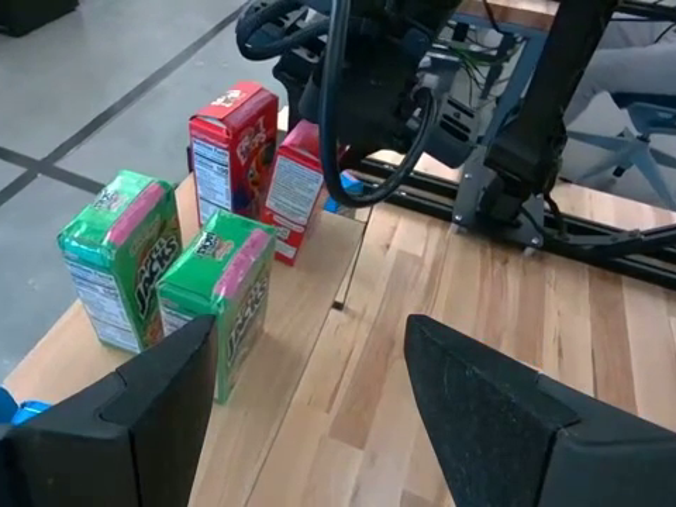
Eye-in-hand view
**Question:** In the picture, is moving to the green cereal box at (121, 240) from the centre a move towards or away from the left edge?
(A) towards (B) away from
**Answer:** (A) towards

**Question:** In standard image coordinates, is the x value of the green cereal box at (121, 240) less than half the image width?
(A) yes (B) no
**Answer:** (A) yes

